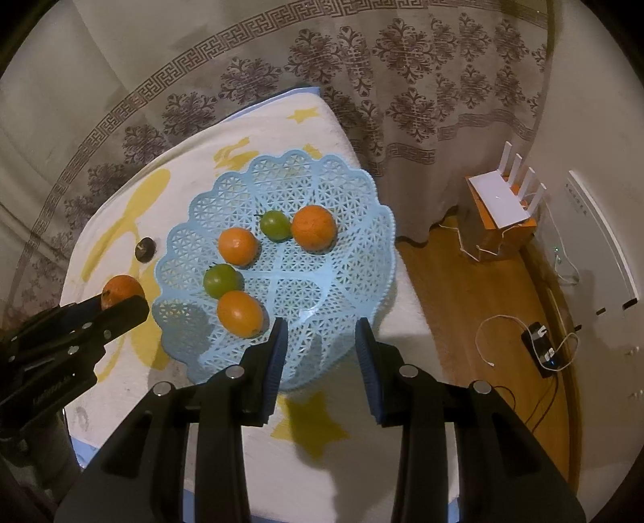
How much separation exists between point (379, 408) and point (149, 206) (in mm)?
477

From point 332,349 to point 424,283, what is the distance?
32.50 inches

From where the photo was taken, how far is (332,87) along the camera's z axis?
45.5cm

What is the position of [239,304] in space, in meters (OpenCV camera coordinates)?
(-0.064, 0.033, 0.187)

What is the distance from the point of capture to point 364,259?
184 millimetres

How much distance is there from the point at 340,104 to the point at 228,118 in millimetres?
257

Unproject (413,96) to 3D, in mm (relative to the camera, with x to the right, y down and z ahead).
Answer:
(195, -346, 401)

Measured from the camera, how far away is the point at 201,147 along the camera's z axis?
1.273 ft

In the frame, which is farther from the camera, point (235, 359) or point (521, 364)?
point (521, 364)

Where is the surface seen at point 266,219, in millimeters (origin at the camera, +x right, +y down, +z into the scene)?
(-51, -41, 228)

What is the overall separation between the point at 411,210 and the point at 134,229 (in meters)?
0.758

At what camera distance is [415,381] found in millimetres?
71

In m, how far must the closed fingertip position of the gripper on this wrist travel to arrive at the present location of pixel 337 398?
0.074

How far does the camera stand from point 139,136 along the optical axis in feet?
1.398

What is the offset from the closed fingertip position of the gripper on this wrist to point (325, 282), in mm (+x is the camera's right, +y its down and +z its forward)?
(3, -20, 78)

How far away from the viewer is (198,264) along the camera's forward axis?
0.230m

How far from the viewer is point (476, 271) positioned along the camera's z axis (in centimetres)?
82.1

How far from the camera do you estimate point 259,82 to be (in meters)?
0.411

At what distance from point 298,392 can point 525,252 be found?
1018mm

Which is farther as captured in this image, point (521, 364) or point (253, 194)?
point (521, 364)

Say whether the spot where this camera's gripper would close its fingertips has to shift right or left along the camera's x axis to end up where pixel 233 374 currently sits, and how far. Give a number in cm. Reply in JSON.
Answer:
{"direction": "left", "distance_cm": 3.1}

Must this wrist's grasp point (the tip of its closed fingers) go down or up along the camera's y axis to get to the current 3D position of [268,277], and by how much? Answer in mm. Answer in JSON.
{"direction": "up", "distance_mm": 24}

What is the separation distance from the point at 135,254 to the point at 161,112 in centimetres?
34.1

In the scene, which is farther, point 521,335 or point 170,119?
point 521,335

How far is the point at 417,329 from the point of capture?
0.177 meters

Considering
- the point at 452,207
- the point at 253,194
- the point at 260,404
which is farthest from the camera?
the point at 452,207

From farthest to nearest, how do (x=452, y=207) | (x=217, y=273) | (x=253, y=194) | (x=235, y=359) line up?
(x=452, y=207) > (x=253, y=194) > (x=217, y=273) > (x=235, y=359)
